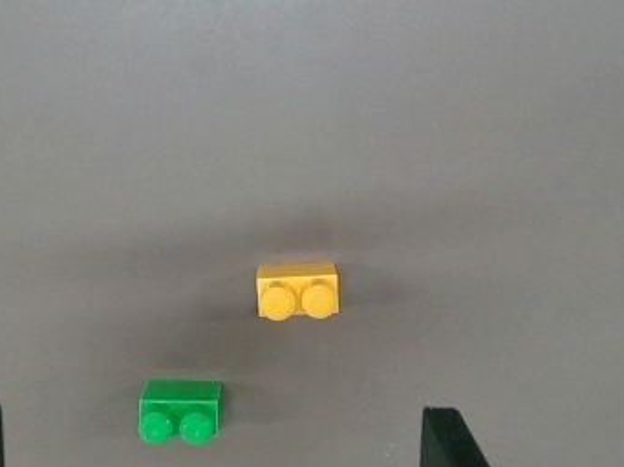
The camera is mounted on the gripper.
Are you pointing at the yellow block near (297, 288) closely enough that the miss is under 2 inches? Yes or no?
no
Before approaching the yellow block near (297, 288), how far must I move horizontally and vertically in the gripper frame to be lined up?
1.5 inches right, 3.0 inches down
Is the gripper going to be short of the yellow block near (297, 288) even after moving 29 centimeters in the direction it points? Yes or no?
yes
